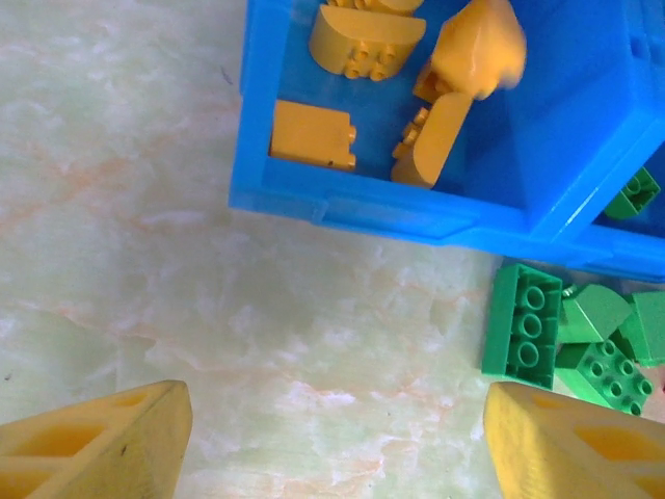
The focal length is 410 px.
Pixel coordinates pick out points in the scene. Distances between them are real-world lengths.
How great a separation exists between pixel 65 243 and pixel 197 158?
0.08 meters

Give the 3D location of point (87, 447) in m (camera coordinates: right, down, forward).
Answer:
(-0.037, 0.030, 0.061)

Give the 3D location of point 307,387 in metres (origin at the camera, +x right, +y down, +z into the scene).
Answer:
(-0.013, 0.070, 0.206)

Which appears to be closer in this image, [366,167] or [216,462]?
[216,462]

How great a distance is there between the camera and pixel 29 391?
6.86 inches

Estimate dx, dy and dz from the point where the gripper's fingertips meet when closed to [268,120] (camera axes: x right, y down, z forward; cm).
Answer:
(-2.3, -7.4, 4.6)

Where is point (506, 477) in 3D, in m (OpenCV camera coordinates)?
(0.037, 0.048, 0.085)

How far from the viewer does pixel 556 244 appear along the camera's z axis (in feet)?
0.65

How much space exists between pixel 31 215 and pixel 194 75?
11.1 cm

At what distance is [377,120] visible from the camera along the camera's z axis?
0.25 m

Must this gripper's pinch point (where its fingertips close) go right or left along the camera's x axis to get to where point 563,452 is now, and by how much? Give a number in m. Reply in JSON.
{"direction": "right", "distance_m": 0.036}

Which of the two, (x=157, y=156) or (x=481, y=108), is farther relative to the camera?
(x=481, y=108)

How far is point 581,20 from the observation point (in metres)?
0.18

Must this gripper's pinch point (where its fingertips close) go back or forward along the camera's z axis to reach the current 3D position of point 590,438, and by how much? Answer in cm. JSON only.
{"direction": "back", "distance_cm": 2.6}

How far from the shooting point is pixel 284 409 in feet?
0.66

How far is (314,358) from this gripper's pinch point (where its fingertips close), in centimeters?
11.9

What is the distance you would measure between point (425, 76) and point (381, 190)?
112mm

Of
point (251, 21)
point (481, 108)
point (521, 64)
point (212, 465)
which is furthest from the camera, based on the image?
point (481, 108)

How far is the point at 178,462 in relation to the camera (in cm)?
8.5

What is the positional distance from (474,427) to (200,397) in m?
0.15

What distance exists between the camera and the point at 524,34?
22.2 centimetres

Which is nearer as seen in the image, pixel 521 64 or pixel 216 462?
pixel 216 462

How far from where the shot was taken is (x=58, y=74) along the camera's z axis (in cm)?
20.8

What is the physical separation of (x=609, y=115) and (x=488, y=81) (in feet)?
0.23

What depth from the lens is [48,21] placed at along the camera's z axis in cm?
21.2

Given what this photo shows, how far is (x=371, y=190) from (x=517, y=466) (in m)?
0.12

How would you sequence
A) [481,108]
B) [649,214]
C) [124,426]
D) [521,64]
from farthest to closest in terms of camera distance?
1. [649,214]
2. [481,108]
3. [521,64]
4. [124,426]
